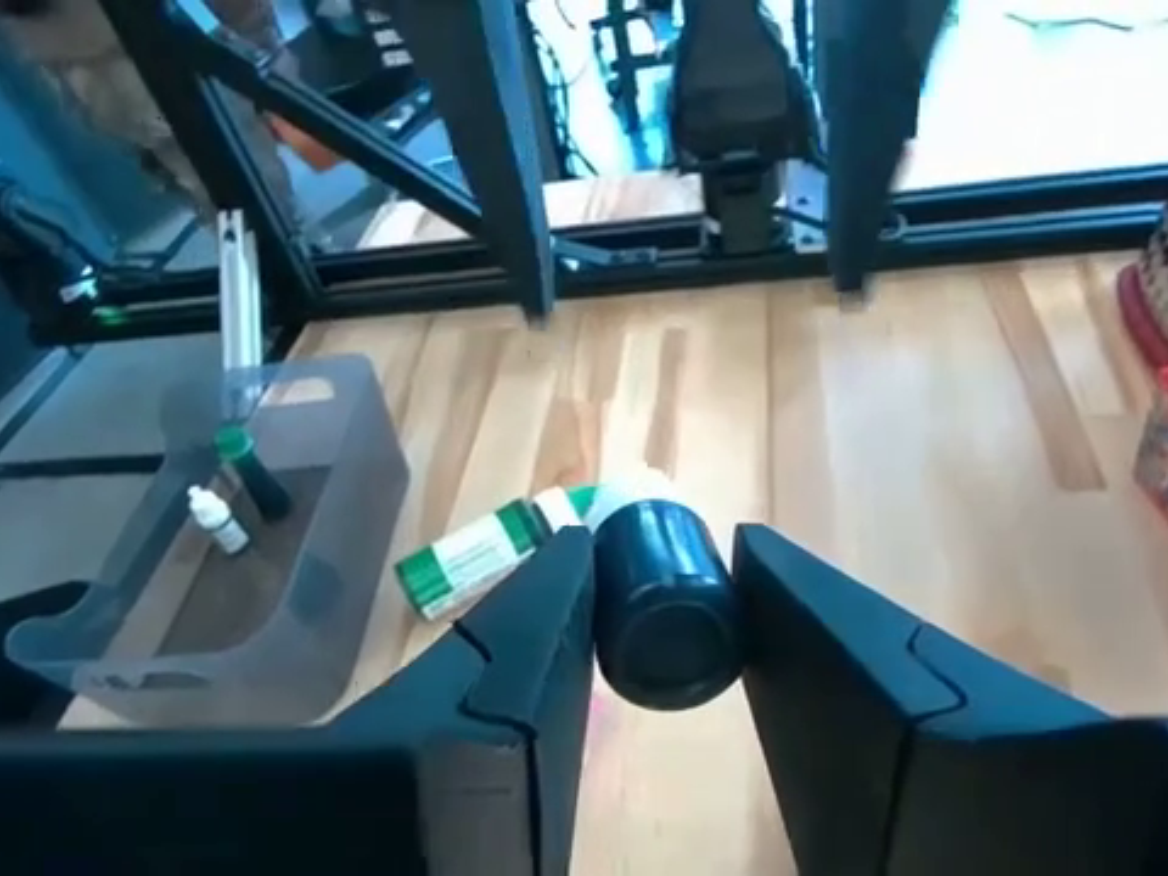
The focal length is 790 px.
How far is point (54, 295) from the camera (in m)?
0.689
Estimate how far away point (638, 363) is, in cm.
53.1
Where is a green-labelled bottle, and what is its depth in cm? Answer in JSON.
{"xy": [480, 558], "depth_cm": 40.5}
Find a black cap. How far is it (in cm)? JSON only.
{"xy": [665, 604], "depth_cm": 8.9}
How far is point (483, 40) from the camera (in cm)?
12.9
